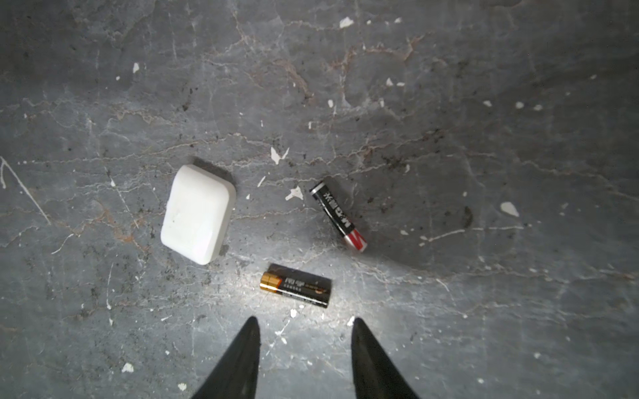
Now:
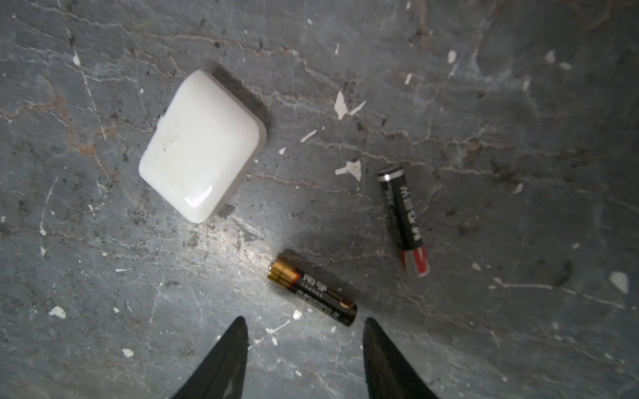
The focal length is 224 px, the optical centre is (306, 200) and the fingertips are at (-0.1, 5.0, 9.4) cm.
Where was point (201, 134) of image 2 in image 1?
[193, 203]
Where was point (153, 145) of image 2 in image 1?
[166, 220]
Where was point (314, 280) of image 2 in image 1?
[294, 280]
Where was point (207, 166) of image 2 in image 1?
[202, 223]
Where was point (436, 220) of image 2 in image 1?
[362, 208]
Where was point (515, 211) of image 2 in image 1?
[412, 184]
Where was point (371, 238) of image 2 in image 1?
[324, 237]
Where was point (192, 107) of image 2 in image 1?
[184, 188]
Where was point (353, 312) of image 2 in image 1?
[326, 295]
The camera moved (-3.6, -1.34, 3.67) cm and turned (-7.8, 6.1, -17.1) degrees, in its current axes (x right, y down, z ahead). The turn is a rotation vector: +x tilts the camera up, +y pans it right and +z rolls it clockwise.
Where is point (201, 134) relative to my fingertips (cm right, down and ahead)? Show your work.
In image 1: (193, 203)
Lens distortion: small
Corrected for the turn = (193, 203) rotated by (7.8, -6.1, 17.1) degrees = (168, 132)
Disparity in x = 168 - 201 = -33 px
Pixels from centre = 168 - 306 = -138 px
Depth = (focal length * move right - pixels from centre * move ahead) / disparity = (224 * (-3.6) - (-138) * 3.67) / (-33) = (-806.4 - (-506.46)) / (-33) = -299.94 / (-33) = 9.1 cm
Right of the camera ≈ -4.3 cm
Down from the camera ≈ -2.5 cm
From the fingertips = (right, down, depth) - fingertips = (-4.3, -2.5, 9.1) - (-0.1, 5.0, 9.4) = (-4.2, -7.5, -0.3) cm
Between the fingers? no
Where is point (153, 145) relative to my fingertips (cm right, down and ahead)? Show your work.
In image 1: (166, 220)
Lens distortion: small
Corrected for the turn = (166, 220) rotated by (7.8, -6.1, 17.1) degrees = (134, 141)
Disparity in x = 134 - 153 = -19 px
Pixels from centre = 134 - 306 = -172 px
Depth = (focal length * move right - pixels from centre * move ahead) / disparity = (224 * (-3.6) - (-172) * 3.67) / (-19) = (-806.4 - (-631.24)) / (-19) = -175.16 / (-19) = 9.2 cm
Right of the camera ≈ -6.3 cm
Down from the camera ≈ -2.1 cm
From the fingertips = (right, down, depth) - fingertips = (-6.3, -2.1, 9.2) - (-0.1, 5.0, 9.4) = (-6.2, -7.1, -0.2) cm
Between the fingers? no
